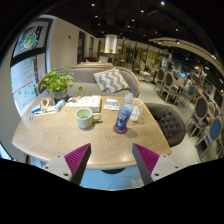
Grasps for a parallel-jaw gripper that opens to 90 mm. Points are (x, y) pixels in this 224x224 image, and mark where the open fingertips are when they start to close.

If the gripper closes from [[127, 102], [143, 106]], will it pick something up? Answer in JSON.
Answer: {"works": false, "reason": "finger_hits_object"}

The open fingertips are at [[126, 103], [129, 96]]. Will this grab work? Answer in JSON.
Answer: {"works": true}

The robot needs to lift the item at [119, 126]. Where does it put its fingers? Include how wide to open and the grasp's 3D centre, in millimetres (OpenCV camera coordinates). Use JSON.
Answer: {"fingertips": [[122, 98], [135, 100]], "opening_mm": 64, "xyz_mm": [76, -57, 403]}

